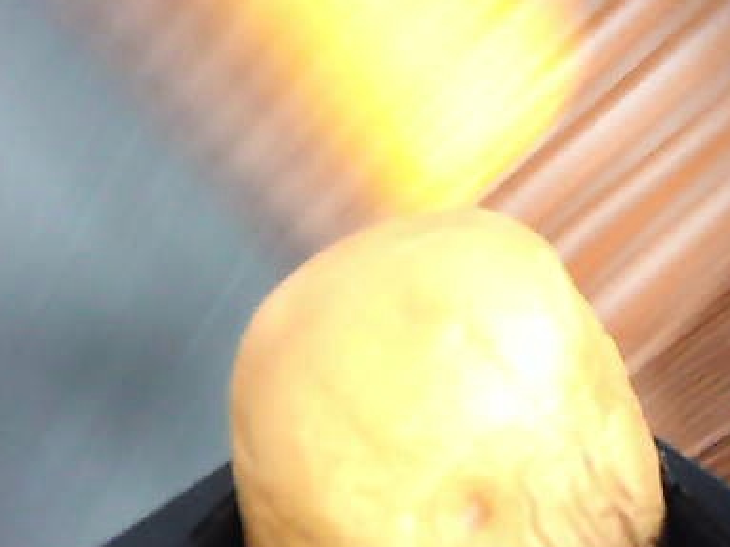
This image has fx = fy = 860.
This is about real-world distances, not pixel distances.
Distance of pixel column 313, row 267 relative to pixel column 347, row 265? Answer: 0.006 metres
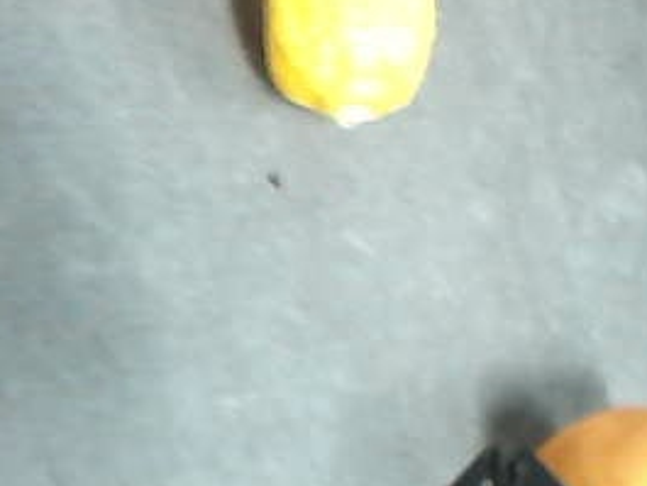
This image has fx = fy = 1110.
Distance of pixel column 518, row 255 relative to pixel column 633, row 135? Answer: 0.070 metres
